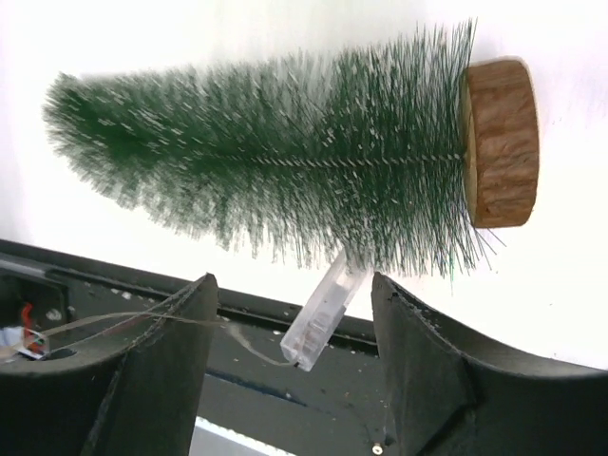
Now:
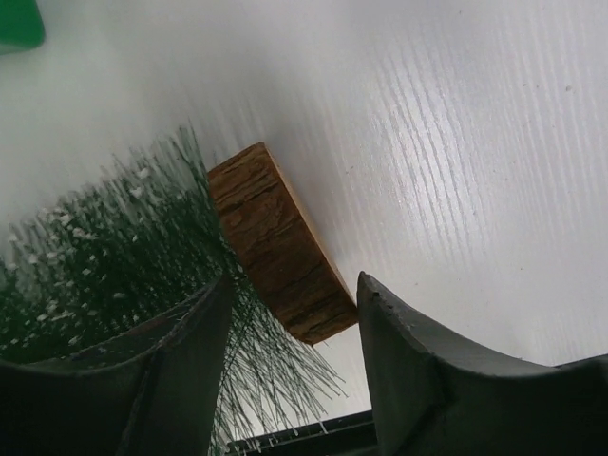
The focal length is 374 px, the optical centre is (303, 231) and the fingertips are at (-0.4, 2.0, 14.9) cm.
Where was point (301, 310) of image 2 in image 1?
[500, 180]
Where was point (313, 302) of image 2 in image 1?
[513, 178]
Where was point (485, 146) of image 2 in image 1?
out of view
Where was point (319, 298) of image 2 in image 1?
[520, 176]
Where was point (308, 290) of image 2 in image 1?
[515, 166]
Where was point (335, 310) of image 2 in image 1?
[523, 194]
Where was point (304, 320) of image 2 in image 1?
[497, 190]
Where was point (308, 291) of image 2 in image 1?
[515, 166]
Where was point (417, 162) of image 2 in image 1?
out of view
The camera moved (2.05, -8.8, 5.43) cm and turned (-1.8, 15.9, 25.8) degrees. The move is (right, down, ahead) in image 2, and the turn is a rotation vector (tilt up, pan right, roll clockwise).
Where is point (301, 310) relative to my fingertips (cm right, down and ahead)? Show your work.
Match in image 1: (500, 180)
Lens distortion: small
Without the rotation = (500, 180) rotated by (1.8, -15.9, -25.8) degrees = (346, 121)
Shift in y = 121 - 310 = -189 px
Pixels from centre = 121 - 231 = -110 px
Depth = (focal length × move down - pixels from centre × move ahead) / shift = (374 × (-8.8) - (-110) × 5.43) / (-189) = (-3291.2 - (-597.3)) / (-189) = -2693.9 / (-189) = 14.3 cm
Right of the camera = (x - centre x) × depth / focal length = (301 - 303) × 14.3 / 374 = -0.1 cm
Down from the camera = (y - centre y) × depth / focal length = (310 - 231) × 14.3 / 374 = 3.0 cm
Offset = (right, down, depth) - fingertips = (-0.1, 3.0, 14.3) - (-0.4, 2.0, 14.9) = (0.3, 1.0, -0.6) cm
If I closed now, would that point be between the fingertips? yes
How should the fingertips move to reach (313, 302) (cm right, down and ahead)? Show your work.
Match in image 1: (513, 178)
Lens distortion: small
Without the rotation = (513, 178) rotated by (1.8, -15.9, -25.8) degrees = (355, 115)
Shift in y = 115 - 302 = -187 px
Pixels from centre = 115 - 231 = -116 px
Depth = (focal length × move down - pixels from centre × move ahead) / shift = (374 × (-8.8) - (-116) × 5.43) / (-187) = (-3291.2 - (-629.88)) / (-187) = -2661.32 / (-187) = 14.2 cm
Right of the camera = (x - centre x) × depth / focal length = (313 - 303) × 14.2 / 374 = 0.4 cm
Down from the camera = (y - centre y) × depth / focal length = (302 - 231) × 14.2 / 374 = 2.7 cm
Offset = (right, down, depth) - fingertips = (0.4, 2.7, 14.2) - (-0.4, 2.0, 14.9) = (0.8, 0.7, -0.7) cm
If I closed now, would that point be between the fingertips? yes
